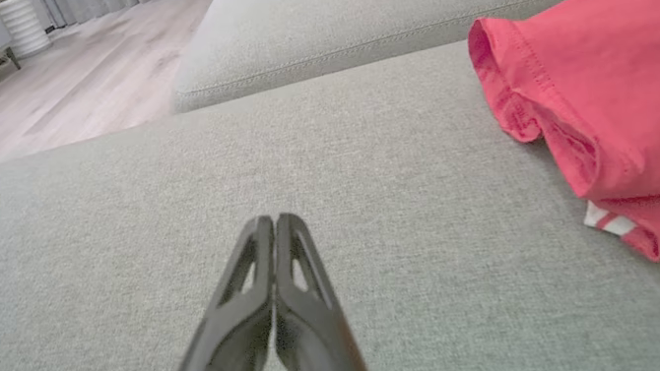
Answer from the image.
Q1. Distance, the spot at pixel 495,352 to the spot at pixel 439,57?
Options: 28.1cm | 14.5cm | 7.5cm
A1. 28.1cm

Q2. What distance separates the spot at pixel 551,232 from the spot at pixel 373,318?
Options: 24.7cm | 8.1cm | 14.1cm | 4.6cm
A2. 8.1cm

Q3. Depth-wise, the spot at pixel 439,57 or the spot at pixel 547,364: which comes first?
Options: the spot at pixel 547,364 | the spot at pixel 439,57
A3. the spot at pixel 547,364

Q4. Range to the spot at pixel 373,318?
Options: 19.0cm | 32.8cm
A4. 19.0cm

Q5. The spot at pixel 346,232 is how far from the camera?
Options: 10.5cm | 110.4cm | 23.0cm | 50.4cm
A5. 23.0cm

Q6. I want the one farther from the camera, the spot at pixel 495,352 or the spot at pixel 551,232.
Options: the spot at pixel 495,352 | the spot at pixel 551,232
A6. the spot at pixel 551,232

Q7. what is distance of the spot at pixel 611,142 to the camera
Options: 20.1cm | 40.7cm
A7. 20.1cm

